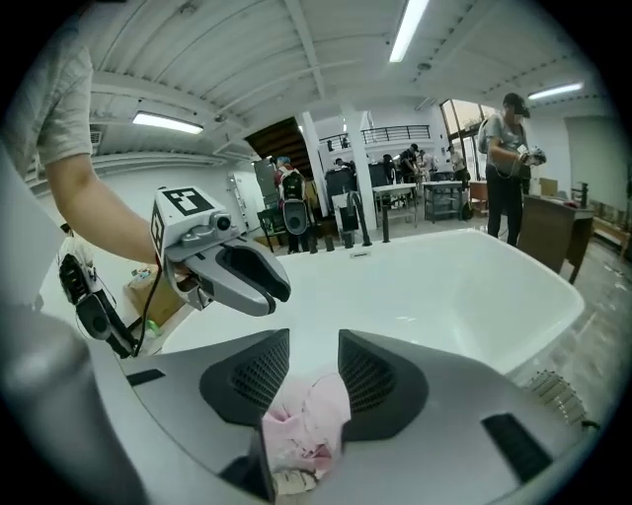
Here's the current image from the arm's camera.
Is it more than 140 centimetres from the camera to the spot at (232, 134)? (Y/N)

Y

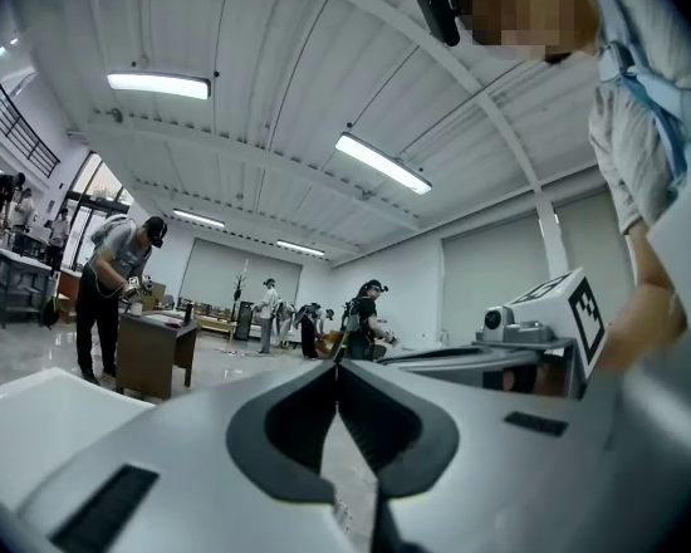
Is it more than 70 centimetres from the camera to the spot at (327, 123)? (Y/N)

Y

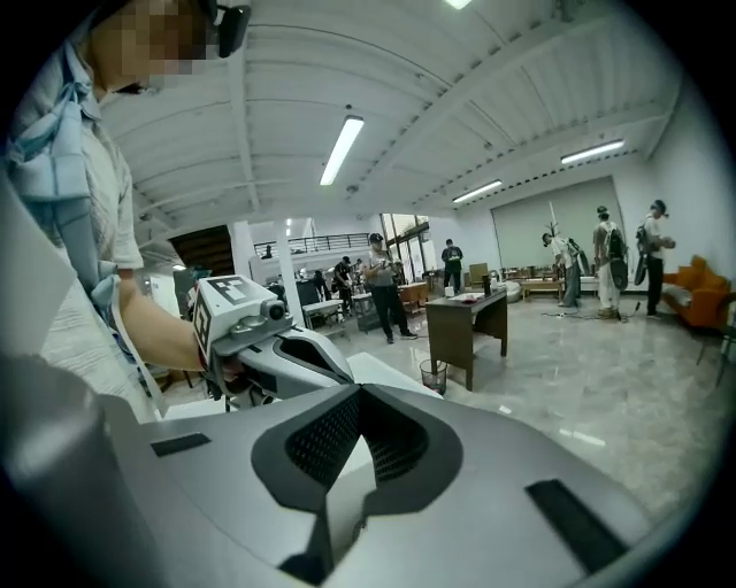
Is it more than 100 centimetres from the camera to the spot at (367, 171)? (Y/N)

Y

